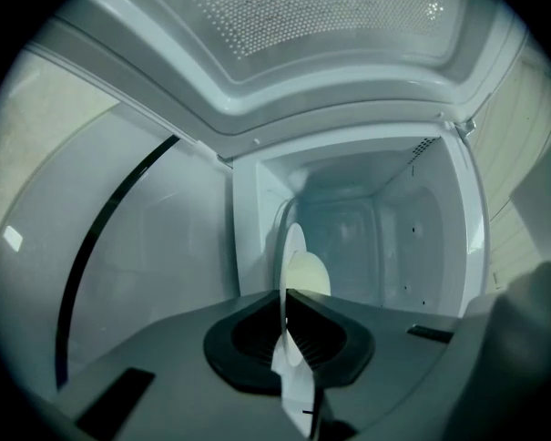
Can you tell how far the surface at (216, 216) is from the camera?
5.3 in
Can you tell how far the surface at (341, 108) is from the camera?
2.9 in
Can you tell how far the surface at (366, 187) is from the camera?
10.1 in
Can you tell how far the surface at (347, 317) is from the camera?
2.0 in
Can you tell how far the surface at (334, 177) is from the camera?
8.9 in
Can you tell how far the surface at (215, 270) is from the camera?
4.8 in
